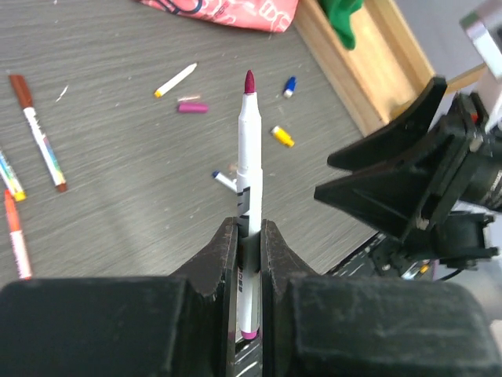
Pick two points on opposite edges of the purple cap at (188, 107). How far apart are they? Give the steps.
True size ≈ 4.2 cm
Edges: (178, 107), (208, 107)
Apparent size = 208 - 178 = 30 px
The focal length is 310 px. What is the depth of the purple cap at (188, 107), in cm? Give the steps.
Depth = focal length · true size / apparent size = 310 · 4.2 / 30 = 43.4 cm
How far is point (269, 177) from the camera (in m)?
0.472
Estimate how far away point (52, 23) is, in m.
0.374
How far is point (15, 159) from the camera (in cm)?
32.9
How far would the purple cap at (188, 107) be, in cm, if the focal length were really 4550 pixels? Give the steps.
Depth = focal length · true size / apparent size = 4550 · 4.2 / 30 = 637.0 cm
